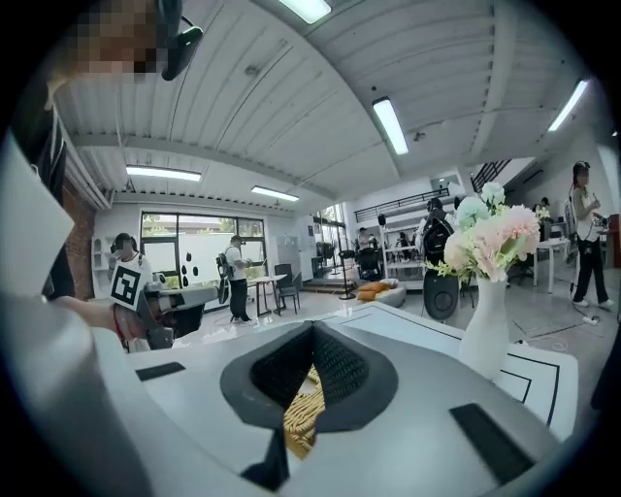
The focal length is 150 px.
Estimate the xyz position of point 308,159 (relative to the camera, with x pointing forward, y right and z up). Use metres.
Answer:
(2.571, -0.102, 1.751)

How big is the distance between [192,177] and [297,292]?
2.854 m

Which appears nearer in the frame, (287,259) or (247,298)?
(247,298)

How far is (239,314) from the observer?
2372 millimetres

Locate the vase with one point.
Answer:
(486, 331)

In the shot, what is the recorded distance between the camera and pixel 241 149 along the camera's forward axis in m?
1.989

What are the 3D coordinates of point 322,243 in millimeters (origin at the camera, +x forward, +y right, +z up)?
(4922, 315, 226)

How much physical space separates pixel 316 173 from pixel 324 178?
1.139 ft

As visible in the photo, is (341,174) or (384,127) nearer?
(384,127)

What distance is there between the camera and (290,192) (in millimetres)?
3779

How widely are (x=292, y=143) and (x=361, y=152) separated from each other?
1333mm

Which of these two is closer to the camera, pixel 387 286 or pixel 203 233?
pixel 387 286

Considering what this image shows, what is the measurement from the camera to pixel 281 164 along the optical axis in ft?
8.560

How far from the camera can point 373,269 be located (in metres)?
3.610

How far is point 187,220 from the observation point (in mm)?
3142

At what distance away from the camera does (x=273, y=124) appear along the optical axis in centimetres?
162.7

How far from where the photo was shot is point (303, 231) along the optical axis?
5183 mm

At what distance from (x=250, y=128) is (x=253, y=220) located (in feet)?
10.737
